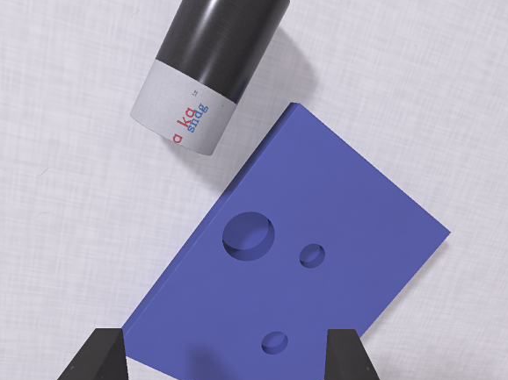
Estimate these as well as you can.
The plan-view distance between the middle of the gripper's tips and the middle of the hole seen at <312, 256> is 47 mm.
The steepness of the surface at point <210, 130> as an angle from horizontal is 41°.
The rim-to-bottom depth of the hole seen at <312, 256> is 7 mm.
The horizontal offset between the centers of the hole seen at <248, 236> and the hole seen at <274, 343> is 58 mm.
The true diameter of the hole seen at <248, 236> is 23 mm.
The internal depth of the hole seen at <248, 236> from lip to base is 12 mm.
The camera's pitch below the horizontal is 71°.
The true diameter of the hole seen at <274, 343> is 13 mm.
